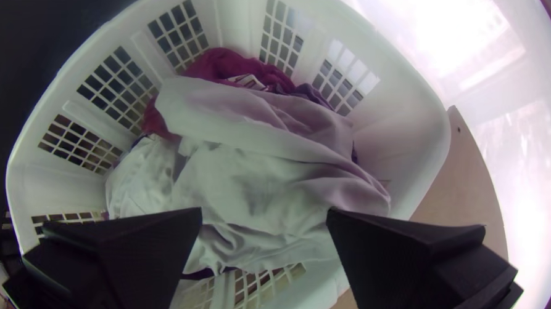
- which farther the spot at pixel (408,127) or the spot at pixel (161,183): the spot at pixel (161,183)
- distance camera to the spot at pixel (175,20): 10.0 in
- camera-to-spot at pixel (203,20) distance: 11.4 in
